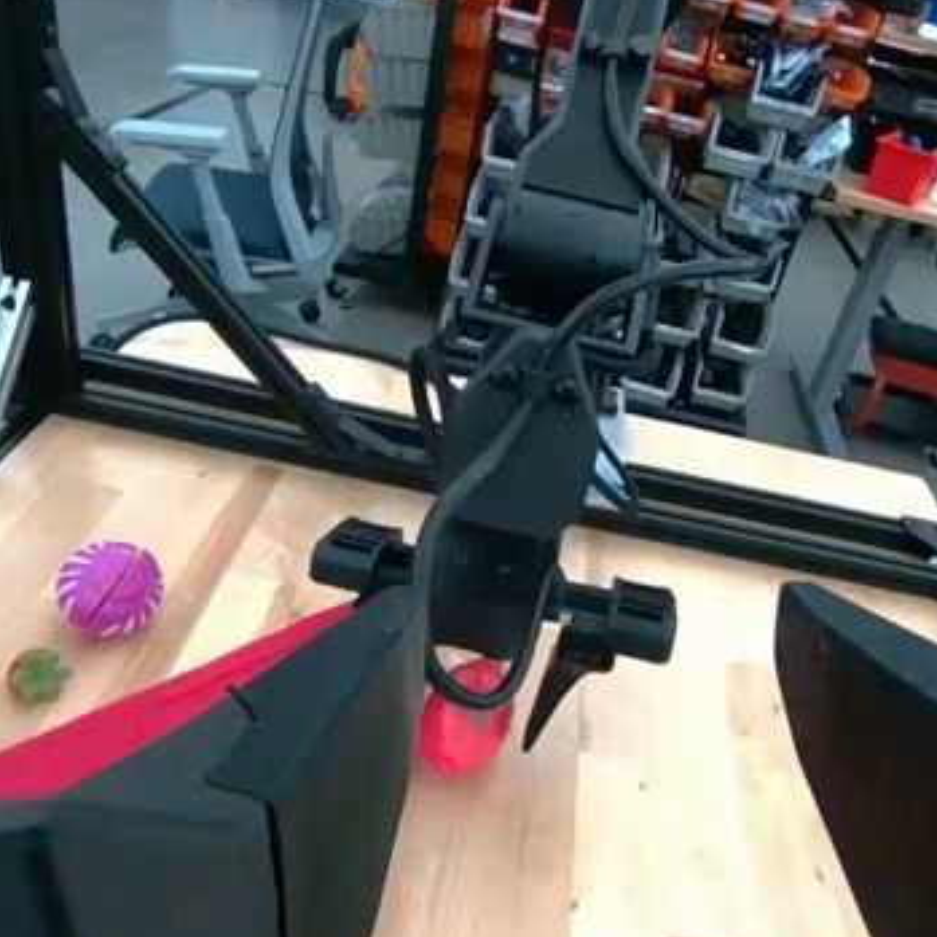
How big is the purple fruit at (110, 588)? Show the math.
True size ≈ 5.2 cm
Opposite edges: (110, 543), (110, 637)
Size in pixels = 637 − 543 = 94 px
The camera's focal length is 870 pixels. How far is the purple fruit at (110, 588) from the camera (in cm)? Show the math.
Depth = focal length × true size / size in pixels = 870 × 5.2 / 94 = 48.1 cm
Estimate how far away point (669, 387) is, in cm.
226.4
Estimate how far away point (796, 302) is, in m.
3.360
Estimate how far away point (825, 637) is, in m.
0.089
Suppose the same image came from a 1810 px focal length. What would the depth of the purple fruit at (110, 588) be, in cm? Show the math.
Depth = focal length × true size / size in pixels = 1810 × 5.2 / 94 = 100.1 cm
